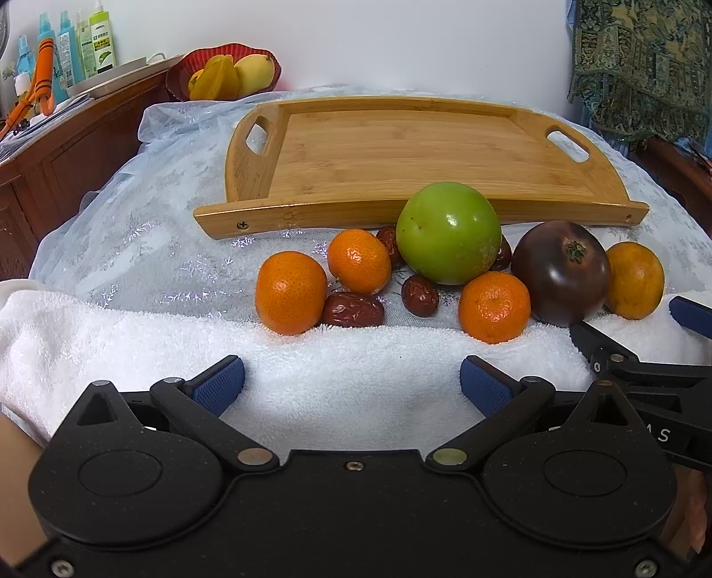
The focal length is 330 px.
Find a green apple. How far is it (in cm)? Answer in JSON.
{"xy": [448, 233], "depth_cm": 16.1}
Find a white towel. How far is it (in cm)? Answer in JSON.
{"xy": [133, 337], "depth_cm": 15.6}
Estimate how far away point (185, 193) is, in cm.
26.9
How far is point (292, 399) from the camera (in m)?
0.136
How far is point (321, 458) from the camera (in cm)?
6.1
